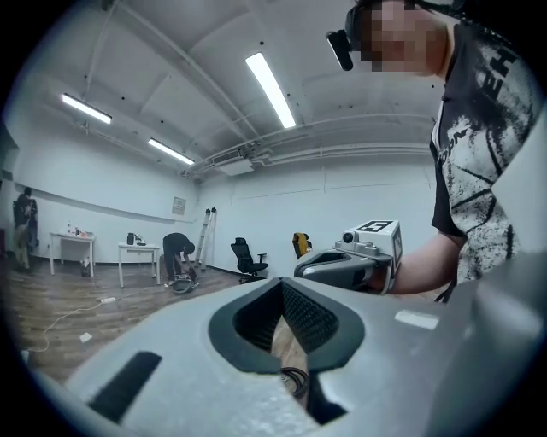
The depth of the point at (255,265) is 9 feet.
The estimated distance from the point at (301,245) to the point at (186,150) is 13 feet.
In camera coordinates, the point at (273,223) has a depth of 10 feet.
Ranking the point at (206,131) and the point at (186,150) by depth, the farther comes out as the point at (186,150).
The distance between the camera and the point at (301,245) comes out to 8 feet.
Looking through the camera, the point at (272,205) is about 11 feet away.
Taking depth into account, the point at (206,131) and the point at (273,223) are 9 feet apart.
